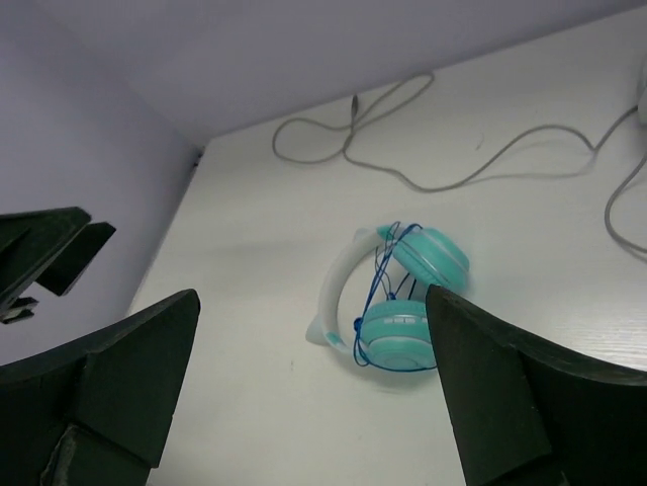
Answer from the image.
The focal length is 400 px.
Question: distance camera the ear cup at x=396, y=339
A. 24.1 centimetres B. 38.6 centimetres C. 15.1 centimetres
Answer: B

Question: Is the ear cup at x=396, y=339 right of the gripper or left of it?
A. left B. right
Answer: B

